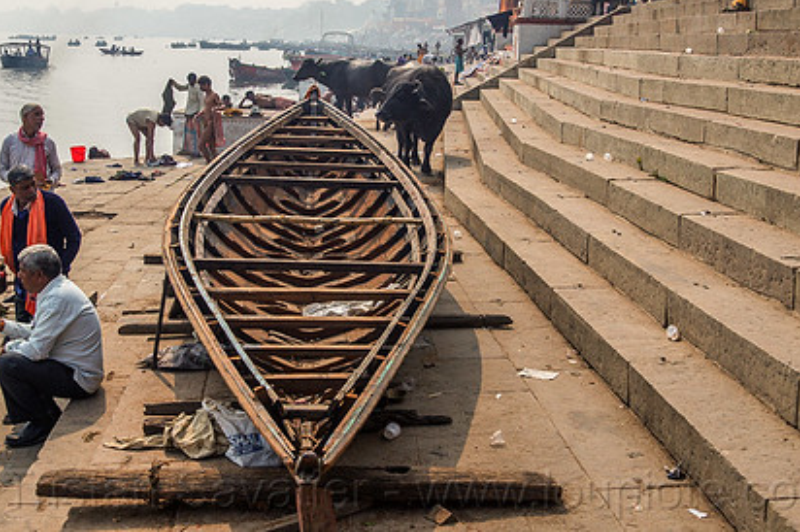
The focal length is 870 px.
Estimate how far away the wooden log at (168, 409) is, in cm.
487.9
